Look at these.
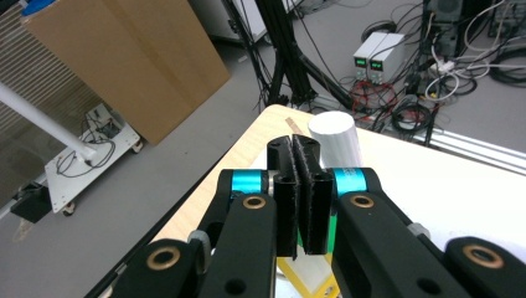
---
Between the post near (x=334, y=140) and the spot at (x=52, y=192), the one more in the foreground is the post near (x=334, y=140).
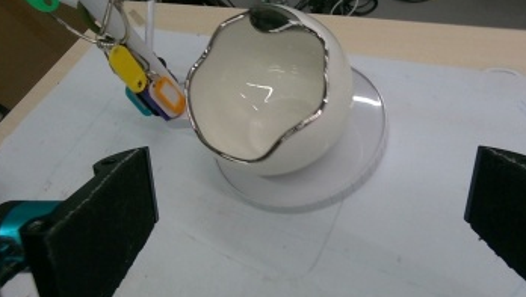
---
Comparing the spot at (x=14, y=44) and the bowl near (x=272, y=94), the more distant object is the spot at (x=14, y=44).
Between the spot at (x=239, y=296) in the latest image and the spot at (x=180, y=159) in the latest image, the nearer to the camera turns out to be the spot at (x=239, y=296) in the latest image.
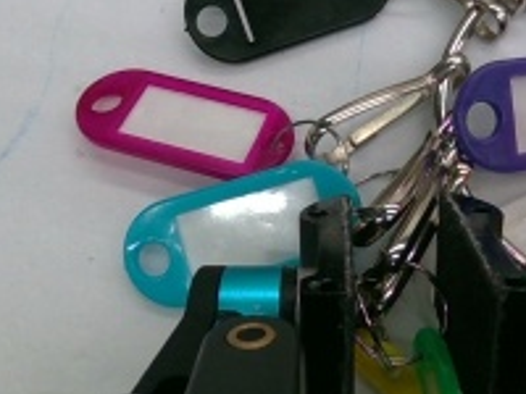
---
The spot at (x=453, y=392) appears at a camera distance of 0.08 m.
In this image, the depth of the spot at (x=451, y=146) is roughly 0.11 m.
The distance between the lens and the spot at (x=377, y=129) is 0.12 m.
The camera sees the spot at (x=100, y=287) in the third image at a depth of 0.12 m.
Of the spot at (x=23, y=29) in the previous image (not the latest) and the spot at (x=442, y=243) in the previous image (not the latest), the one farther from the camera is the spot at (x=23, y=29) in the previous image (not the latest).
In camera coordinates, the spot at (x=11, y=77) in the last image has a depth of 0.14 m.
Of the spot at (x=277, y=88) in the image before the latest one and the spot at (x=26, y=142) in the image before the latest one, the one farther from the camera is the spot at (x=26, y=142) in the image before the latest one.
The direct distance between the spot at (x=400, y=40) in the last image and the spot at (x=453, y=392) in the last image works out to 0.08 m.
